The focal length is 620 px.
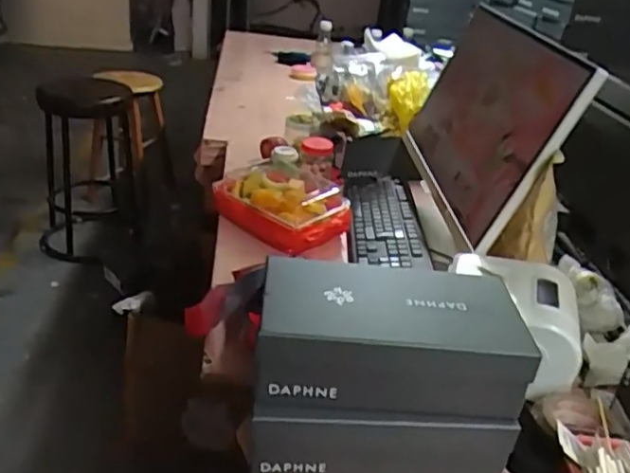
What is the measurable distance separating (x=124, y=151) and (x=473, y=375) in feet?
6.19

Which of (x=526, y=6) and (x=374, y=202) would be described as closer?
(x=374, y=202)

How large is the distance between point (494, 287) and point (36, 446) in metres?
1.29

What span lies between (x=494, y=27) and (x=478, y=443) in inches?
33.06

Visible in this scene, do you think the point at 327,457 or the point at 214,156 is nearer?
the point at 327,457

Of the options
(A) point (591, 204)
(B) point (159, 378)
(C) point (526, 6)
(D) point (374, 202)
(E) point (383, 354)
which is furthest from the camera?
(C) point (526, 6)

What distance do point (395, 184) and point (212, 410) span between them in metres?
0.69

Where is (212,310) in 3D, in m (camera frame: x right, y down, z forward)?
(-0.149, 0.108, 0.907)

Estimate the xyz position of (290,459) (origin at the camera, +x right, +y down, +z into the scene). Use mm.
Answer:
(-27, 249, 691)

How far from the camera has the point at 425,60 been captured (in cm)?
192.5

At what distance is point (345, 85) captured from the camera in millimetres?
1768

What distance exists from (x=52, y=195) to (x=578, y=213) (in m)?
1.75

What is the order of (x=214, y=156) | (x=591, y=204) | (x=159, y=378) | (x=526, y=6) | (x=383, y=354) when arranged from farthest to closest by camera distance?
1. (x=526, y=6)
2. (x=214, y=156)
3. (x=159, y=378)
4. (x=591, y=204)
5. (x=383, y=354)

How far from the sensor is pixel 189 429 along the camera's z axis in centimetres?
152.9

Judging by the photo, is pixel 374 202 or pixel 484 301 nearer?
pixel 484 301

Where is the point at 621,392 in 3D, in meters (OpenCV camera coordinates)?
(0.401, 0.204, 0.795)

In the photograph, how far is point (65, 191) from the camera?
7.400 feet

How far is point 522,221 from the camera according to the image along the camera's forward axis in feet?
3.17

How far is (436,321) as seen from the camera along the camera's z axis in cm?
68.4

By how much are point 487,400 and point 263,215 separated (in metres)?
0.62

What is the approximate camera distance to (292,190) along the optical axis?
3.909 feet

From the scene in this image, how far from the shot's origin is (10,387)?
1.59m

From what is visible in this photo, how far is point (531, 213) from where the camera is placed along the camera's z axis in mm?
952
